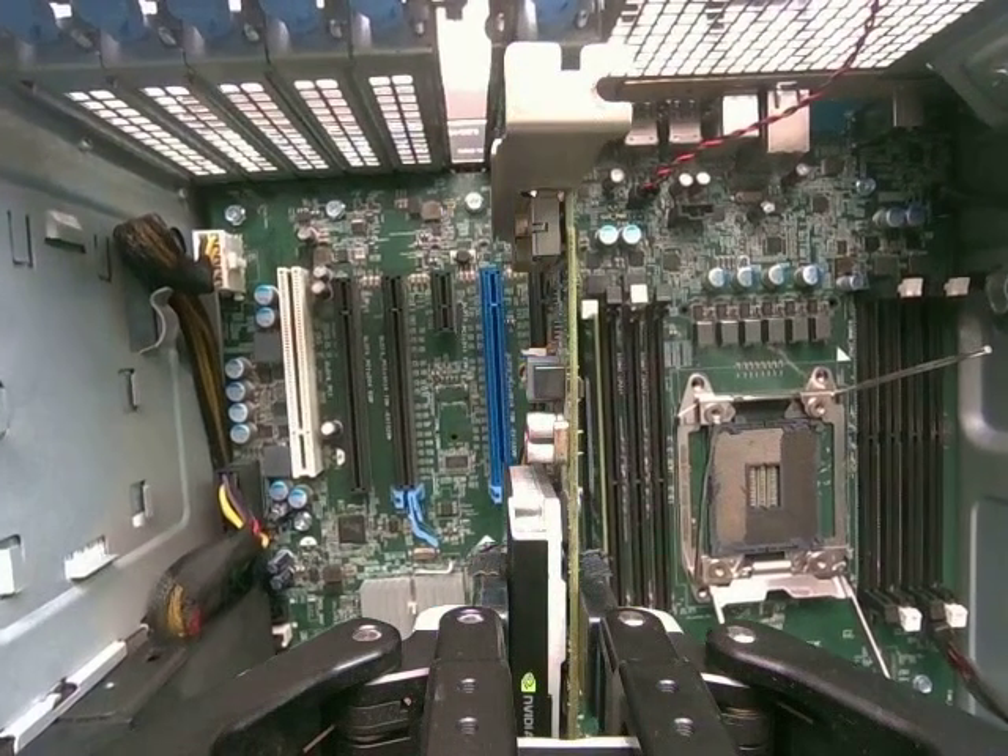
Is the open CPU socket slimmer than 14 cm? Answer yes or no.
yes

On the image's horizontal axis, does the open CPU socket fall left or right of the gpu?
right

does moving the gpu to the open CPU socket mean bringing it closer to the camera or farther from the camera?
farther

